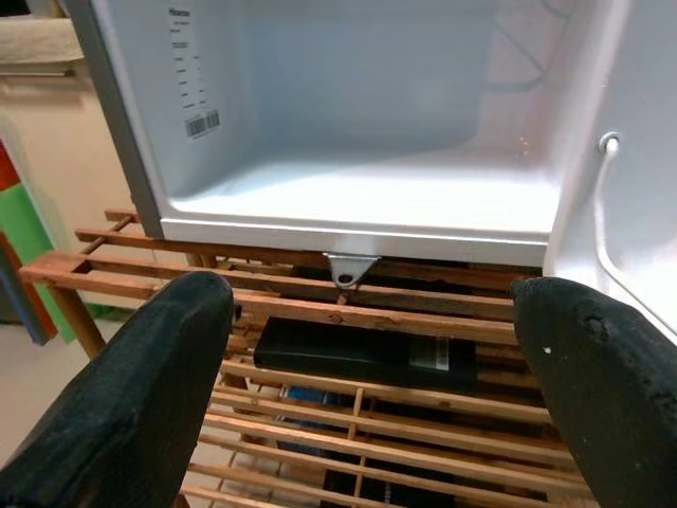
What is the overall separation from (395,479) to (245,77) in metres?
0.47

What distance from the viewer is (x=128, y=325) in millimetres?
73

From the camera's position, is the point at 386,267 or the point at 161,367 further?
the point at 386,267

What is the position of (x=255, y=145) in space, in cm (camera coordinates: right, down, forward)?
(-9.2, -11.8, 49.0)

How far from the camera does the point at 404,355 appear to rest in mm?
451

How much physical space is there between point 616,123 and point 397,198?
0.595 feet

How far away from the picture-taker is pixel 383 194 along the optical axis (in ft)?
1.25

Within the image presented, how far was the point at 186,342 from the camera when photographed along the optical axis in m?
0.07

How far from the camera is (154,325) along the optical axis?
0.07 m

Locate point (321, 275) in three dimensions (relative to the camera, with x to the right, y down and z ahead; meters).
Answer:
(-0.014, 0.025, 0.390)

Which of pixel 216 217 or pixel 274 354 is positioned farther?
pixel 274 354

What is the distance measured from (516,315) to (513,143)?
15.70 inches

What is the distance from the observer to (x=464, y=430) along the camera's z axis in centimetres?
42.9

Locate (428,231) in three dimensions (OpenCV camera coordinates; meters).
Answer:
(0.073, -0.014, 0.337)

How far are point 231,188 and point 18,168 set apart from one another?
848mm

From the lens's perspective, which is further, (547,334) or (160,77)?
(160,77)

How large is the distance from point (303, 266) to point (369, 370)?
14.3cm

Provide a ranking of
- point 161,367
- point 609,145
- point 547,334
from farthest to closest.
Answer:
1. point 609,145
2. point 547,334
3. point 161,367

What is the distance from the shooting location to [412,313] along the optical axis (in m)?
0.32

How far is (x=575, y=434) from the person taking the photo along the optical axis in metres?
0.08

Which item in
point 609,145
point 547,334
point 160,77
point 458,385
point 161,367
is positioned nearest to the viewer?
point 161,367

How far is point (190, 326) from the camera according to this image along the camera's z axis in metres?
0.07
